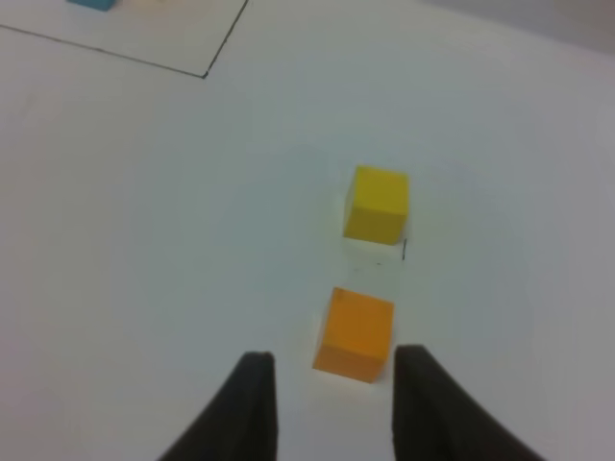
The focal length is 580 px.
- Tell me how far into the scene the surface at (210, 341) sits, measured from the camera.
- Around 376 mm.
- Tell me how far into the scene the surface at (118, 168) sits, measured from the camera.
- Around 450 mm.
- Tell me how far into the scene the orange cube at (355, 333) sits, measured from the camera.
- Around 355 mm.
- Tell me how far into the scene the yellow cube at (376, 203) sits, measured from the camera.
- Around 418 mm.
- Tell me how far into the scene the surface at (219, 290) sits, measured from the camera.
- Around 400 mm.
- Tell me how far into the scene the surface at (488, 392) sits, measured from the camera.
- Around 389 mm.
